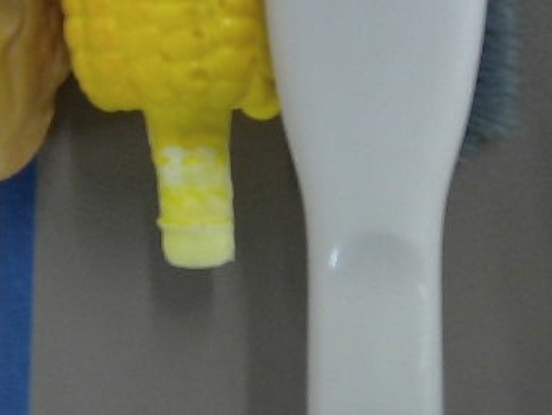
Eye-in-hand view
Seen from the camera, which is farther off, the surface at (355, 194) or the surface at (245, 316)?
surface at (245, 316)
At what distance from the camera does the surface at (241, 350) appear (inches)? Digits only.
7.0
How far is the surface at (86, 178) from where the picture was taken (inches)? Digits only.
7.0
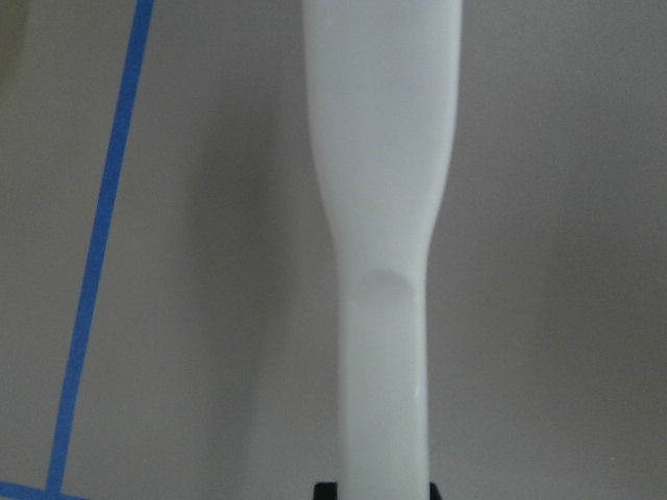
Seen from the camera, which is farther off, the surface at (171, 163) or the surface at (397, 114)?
surface at (171, 163)
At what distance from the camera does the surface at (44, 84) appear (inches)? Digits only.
11.2
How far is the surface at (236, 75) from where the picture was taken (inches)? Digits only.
11.2
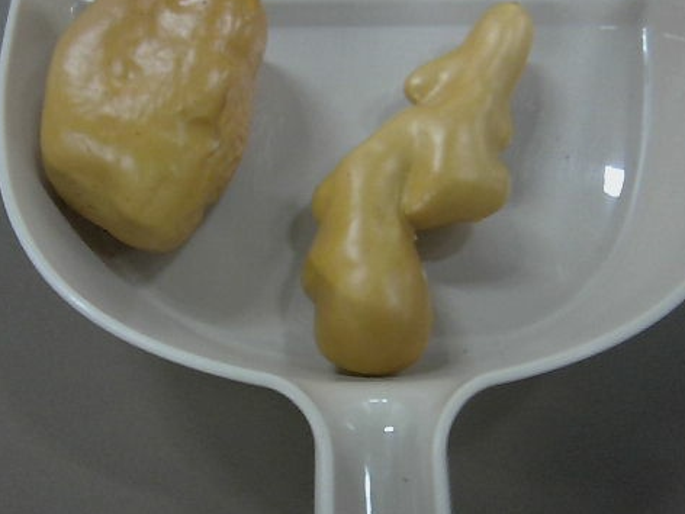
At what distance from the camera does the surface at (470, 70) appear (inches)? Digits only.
8.4
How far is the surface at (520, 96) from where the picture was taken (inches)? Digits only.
9.7
